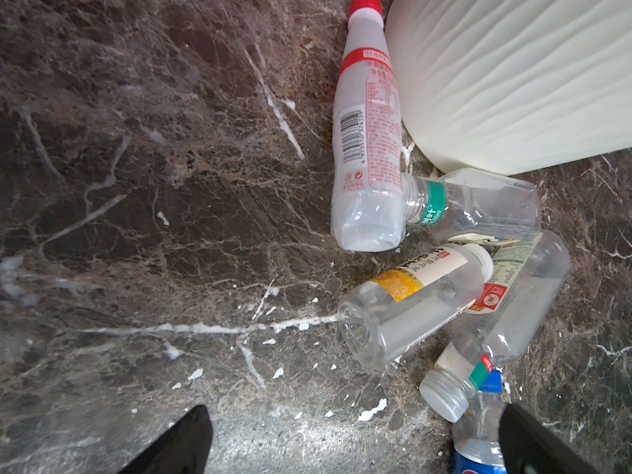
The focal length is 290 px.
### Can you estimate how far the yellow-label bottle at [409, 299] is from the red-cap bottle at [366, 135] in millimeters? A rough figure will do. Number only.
113

